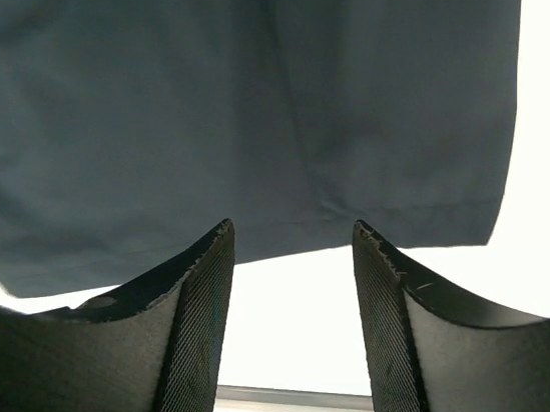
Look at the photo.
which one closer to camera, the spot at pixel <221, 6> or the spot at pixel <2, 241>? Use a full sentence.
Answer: Comparing the spot at pixel <221, 6> and the spot at pixel <2, 241>, the smaller distance from the camera belongs to the spot at pixel <221, 6>.
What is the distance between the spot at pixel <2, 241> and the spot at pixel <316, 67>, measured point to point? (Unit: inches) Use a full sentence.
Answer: In the real scene, the spot at pixel <2, 241> and the spot at pixel <316, 67> are separated by 7.8 in, point to point.
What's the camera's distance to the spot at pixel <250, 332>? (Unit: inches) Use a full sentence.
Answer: The range from the camera to the spot at pixel <250, 332> is 9.6 in.
